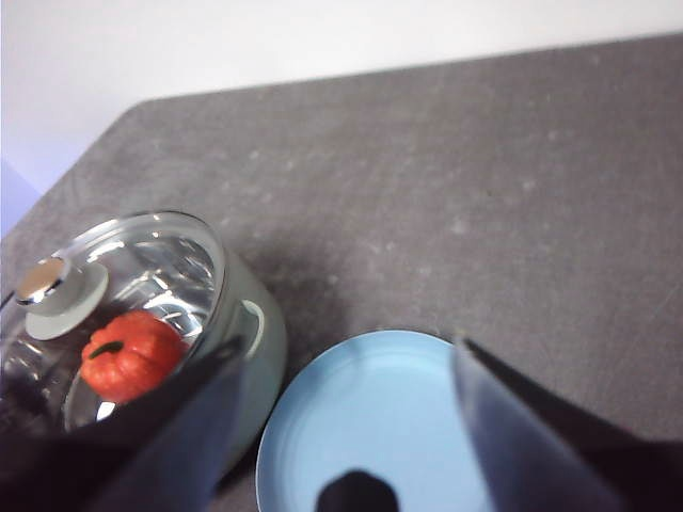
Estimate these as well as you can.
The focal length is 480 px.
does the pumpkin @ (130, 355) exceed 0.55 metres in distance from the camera no
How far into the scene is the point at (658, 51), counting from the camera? ~57.8 centimetres
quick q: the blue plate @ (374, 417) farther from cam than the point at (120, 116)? no
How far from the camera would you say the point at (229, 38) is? ~83.0 centimetres
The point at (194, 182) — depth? ~73.1 centimetres
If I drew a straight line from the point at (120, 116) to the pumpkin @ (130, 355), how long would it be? ~77.2 centimetres
